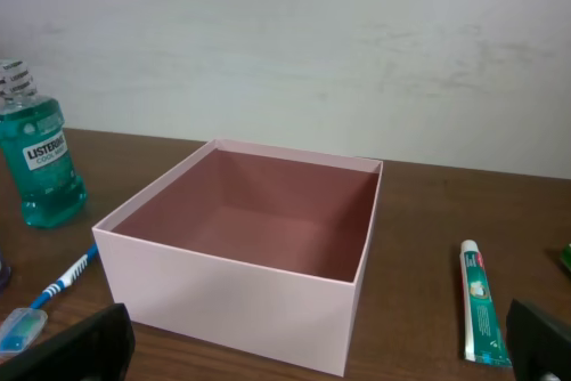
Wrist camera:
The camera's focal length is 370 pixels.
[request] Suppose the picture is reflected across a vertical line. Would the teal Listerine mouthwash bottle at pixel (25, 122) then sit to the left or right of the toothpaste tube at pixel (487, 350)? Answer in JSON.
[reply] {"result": "right"}
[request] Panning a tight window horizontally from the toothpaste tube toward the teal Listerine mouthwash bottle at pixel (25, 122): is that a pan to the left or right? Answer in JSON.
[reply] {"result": "left"}
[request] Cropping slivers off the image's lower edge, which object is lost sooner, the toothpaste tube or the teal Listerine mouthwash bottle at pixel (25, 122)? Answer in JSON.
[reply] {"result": "the toothpaste tube"}
